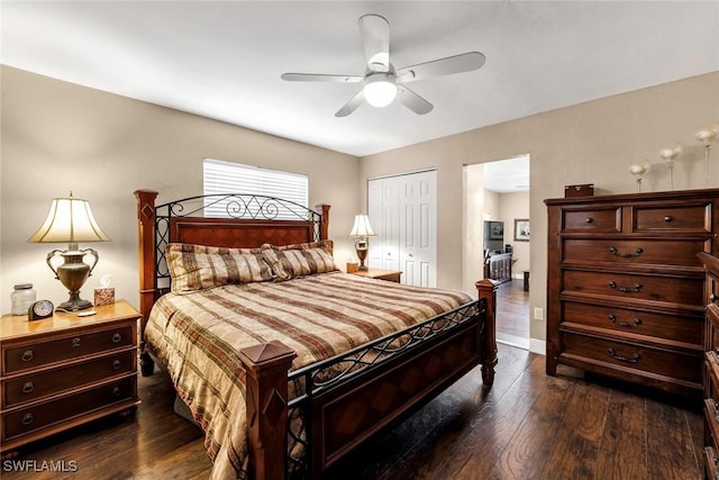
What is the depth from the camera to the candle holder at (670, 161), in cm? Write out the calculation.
Edge pixels: (679, 145), (669, 189)
Physical size across the line of sight ≈ 35.9 cm
Size in the image = √((679 − 669)² + (189 − 145)²) = 45 px
Focal length ≈ 300 px
Distance = focal length × physical size ÷ size in the image = 300 × 35.9 ÷ 45 = 239.3 cm
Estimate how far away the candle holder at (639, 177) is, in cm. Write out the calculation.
Edge pixels: (648, 162), (637, 191)
Physical size across the line of sight ≈ 26.0 cm
Size in the image = √((648 − 637)² + (191 − 162)²) = 31 px
Distance = focal length × physical size ÷ size in the image = 300 × 26.0 ÷ 31 = 251.6 cm
